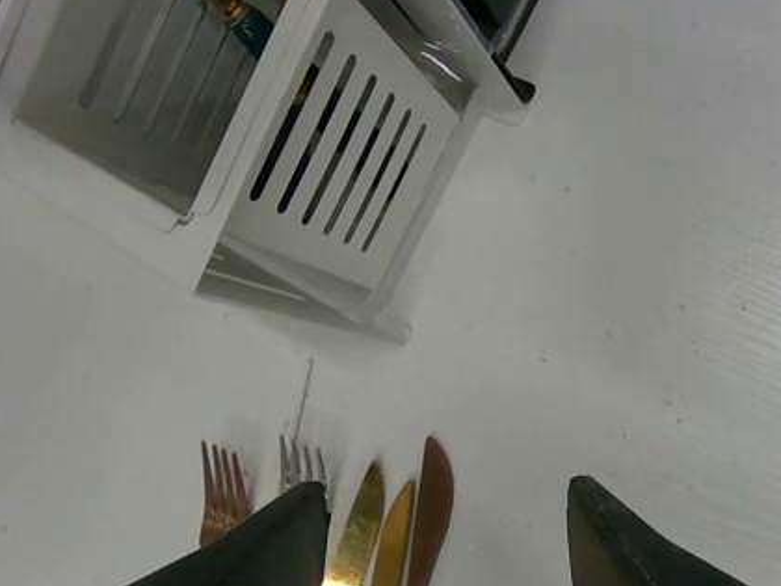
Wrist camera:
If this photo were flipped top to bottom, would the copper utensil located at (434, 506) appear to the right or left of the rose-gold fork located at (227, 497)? right
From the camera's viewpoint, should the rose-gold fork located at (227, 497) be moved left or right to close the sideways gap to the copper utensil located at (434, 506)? right
